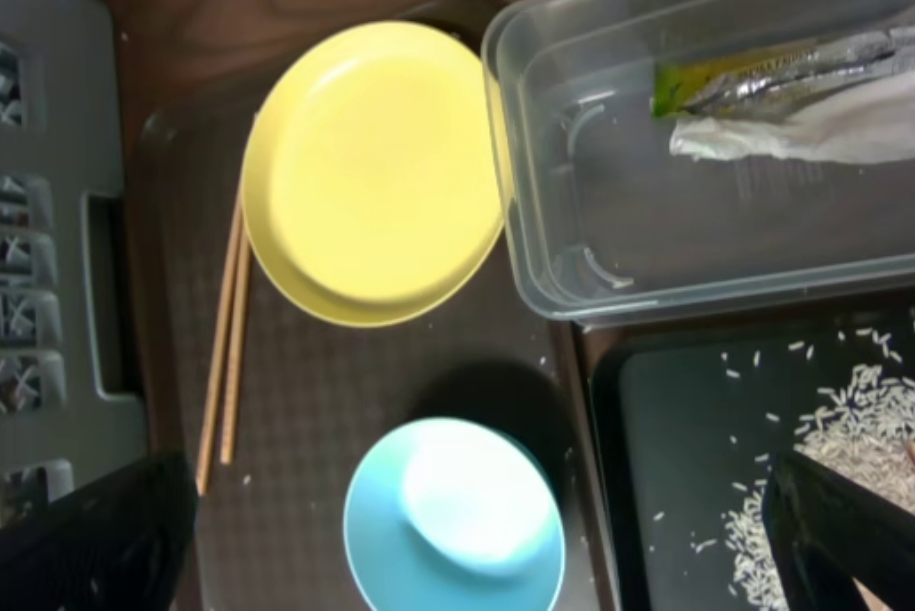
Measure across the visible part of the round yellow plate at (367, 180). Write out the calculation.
Actual size ≈ 18.5 cm
Edge pixels: (348, 30), (387, 323)
Size in the image = √((387 - 348)² + (323 - 30)²) = 296 px
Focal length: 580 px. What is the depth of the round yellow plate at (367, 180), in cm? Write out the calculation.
Distance = focal length × actual size / size in the image = 580 × 18.5 / 296 = 36.2 cm
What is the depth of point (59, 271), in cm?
38.6
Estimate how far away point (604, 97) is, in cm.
32.0
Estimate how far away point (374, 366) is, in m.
0.362
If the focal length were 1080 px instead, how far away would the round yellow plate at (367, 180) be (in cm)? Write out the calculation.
Distance = focal length × actual size / size in the image = 1080 × 18.5 / 296 = 67.5 cm
